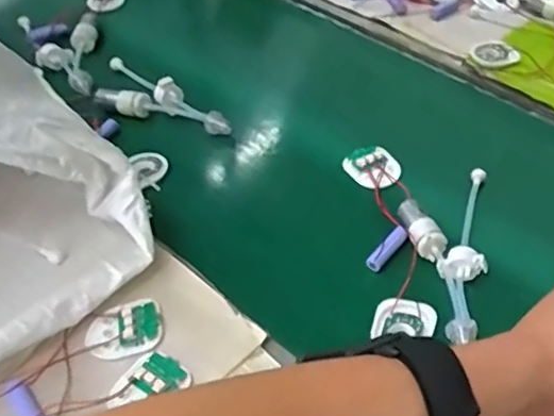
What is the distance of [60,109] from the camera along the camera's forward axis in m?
0.57

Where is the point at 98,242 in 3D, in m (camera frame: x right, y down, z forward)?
(-0.160, 0.033, 0.619)

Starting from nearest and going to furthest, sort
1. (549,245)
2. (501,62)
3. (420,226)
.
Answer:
(420,226)
(549,245)
(501,62)

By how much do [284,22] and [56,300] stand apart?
78.9 cm

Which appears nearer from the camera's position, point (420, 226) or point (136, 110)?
point (420, 226)

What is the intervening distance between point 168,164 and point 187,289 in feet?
0.63

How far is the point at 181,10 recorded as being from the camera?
1.13 m

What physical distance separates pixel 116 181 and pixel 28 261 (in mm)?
123

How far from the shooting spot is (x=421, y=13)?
2.843 feet

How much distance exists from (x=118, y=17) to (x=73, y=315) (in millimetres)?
584

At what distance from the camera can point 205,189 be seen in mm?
710

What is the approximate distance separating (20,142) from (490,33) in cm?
59.1

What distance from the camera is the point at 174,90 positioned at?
759 millimetres

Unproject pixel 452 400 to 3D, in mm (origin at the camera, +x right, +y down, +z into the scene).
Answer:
(75, 82, 257)

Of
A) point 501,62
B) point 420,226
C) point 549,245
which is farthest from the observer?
point 501,62

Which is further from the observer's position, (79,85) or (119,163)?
(79,85)

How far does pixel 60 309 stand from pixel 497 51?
561 millimetres

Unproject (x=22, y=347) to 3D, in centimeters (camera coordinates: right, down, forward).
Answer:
(-18.7, 10.6, 50.9)

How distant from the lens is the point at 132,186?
22.06 inches

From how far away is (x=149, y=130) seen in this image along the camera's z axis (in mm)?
772

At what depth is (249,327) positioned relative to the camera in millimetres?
510

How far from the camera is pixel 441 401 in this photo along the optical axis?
0.844 ft
